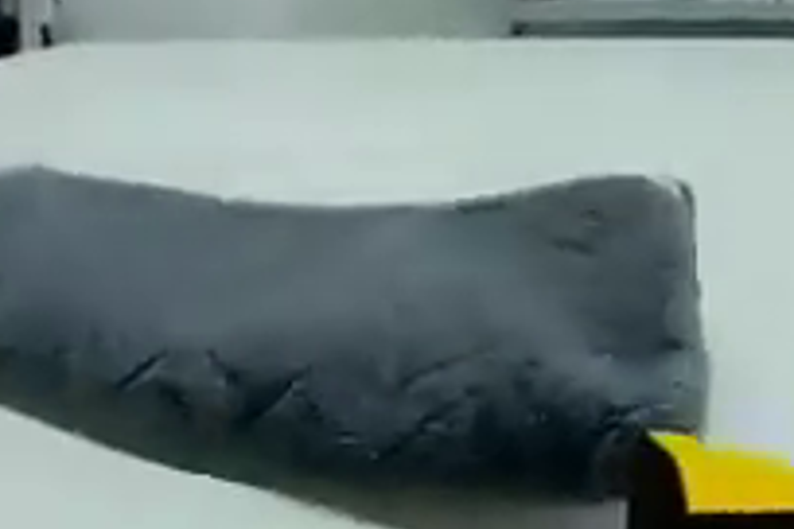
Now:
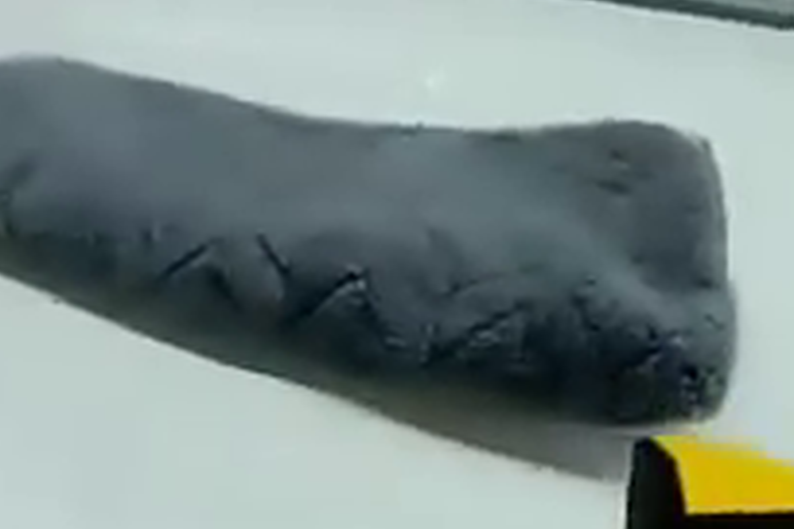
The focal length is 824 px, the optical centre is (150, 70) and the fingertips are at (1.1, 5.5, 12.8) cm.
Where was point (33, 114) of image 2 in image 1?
[2, 229]
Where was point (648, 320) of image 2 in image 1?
[601, 396]
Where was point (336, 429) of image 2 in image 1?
out of view
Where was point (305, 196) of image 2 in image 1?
[267, 293]
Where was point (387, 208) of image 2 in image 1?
[349, 297]
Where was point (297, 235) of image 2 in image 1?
[250, 337]
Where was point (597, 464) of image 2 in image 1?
out of view
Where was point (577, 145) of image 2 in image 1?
[550, 207]
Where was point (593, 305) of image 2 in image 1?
[538, 387]
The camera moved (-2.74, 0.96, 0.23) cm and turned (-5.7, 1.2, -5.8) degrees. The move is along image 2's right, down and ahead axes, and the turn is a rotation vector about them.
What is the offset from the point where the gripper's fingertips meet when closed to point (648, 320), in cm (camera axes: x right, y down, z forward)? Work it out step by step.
Match in image 1: (601, 396)
Lens distortion: too large to triangulate
Estimated depth ~ 17.7 cm
Right of the camera ~ 12.8 cm
Down from the camera ~ 6.5 cm
Offset = (right, down, depth) - fingertips = (12.8, 6.5, 17.7) - (1.1, 5.5, 12.8) = (11.7, 1.0, 4.9) cm
Between the fingers? no
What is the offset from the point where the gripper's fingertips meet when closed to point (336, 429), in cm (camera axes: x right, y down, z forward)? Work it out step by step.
Match in image 1: out of view, so can't triangulate
Estimated depth ~ 20.6 cm
Right of the camera ~ 5.1 cm
Down from the camera ~ 9.8 cm
Offset = (right, down, depth) - fingertips = (5.1, 9.8, 20.6) - (1.1, 5.5, 12.8) = (4.0, 4.3, 7.8) cm
Between the fingers? no
